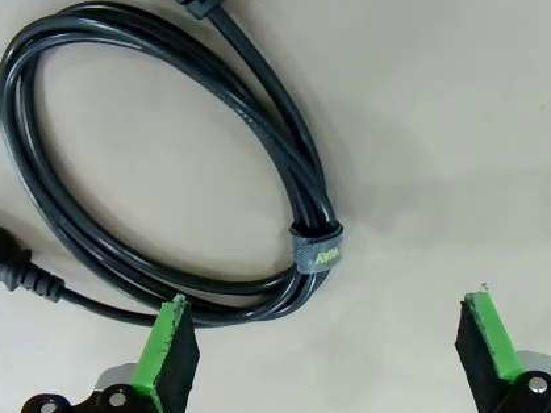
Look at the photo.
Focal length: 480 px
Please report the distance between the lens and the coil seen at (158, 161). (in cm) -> 19cm
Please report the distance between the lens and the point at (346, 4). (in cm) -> 15cm
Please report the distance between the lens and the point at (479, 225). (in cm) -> 19cm
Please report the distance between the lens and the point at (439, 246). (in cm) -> 19cm
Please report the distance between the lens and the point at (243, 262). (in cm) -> 20cm
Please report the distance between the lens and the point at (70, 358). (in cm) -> 24cm
